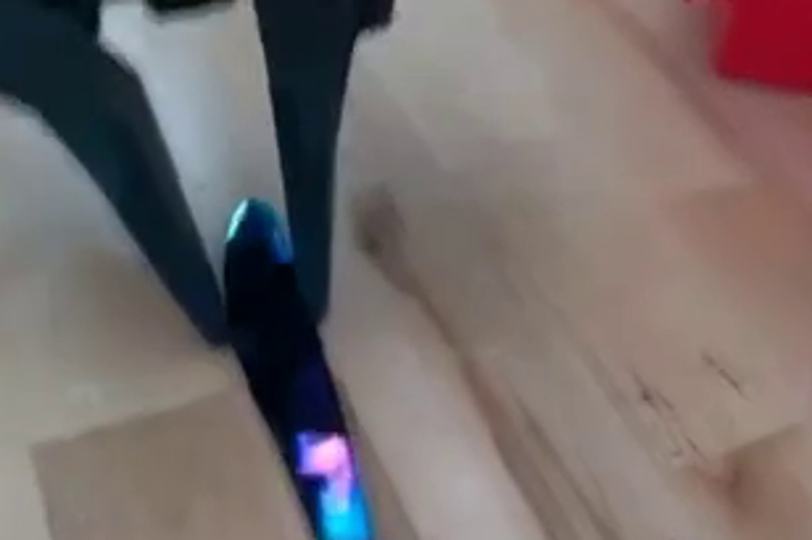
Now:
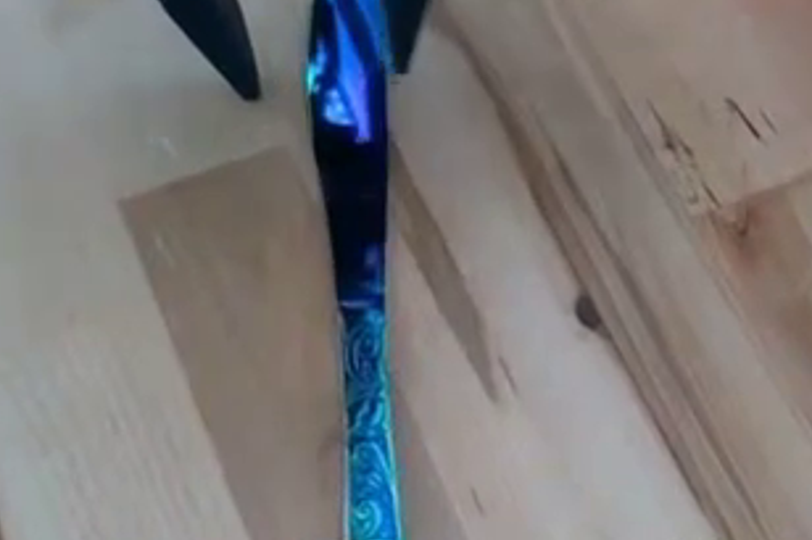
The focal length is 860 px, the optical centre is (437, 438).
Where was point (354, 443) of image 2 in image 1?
out of view
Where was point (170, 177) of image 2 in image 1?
[93, 426]
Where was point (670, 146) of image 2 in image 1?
[648, 399]
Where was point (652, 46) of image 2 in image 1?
[617, 305]
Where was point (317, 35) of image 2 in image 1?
moved
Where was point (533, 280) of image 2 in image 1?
[501, 538]
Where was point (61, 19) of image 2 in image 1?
[5, 275]
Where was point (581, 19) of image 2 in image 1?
[543, 281]
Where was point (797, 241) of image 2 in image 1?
[795, 495]
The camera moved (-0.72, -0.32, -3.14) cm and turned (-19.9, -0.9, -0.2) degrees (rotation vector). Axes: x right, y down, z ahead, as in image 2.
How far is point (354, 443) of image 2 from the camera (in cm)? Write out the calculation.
In image 1: out of view, so can't triangulate
Depth ≈ 18.9 cm
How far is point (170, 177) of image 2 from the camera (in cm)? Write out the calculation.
In image 1: (93, 426)
Lens distortion: small
Without the rotation = (93, 426) rotated by (19.9, 0.9, 0.2) degrees = (86, 113)
Parallax in x = 86 − 170 = -84 px
Pixels from centre = 86 − 437 = -351 px
Depth = (focal length × move right − pixels from centre × move ahead) ÷ parallax = (860 × (-0.72) − (-351) × (-3.14)) ÷ (-84) = (-619.2 − 1102.14) ÷ (-84) = -1721.34 ÷ (-84) = 20.5 cm
